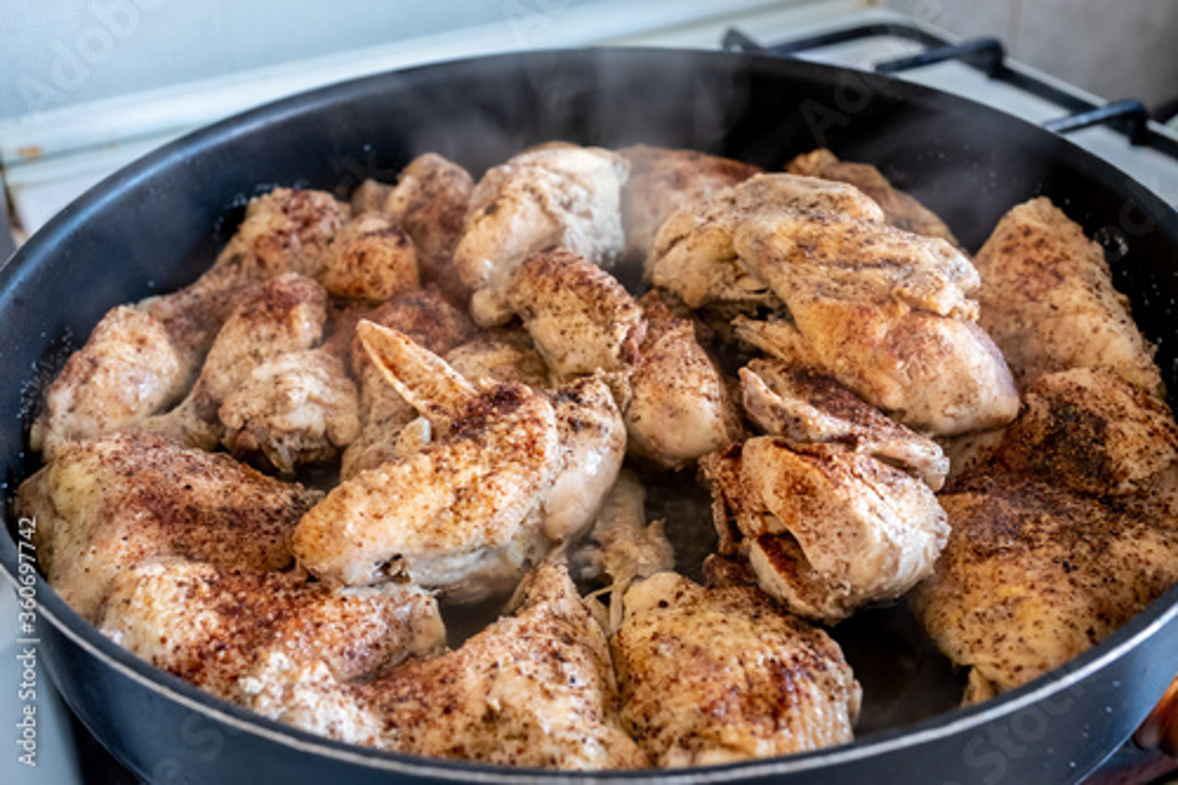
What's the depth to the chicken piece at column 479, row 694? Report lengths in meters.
0.488
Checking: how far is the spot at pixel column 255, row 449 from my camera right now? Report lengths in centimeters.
58.8
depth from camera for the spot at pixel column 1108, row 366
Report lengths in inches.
23.0
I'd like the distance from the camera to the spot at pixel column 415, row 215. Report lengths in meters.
0.681
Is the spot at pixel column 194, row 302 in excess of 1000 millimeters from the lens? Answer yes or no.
No.
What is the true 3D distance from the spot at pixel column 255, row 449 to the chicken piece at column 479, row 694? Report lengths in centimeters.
14.8
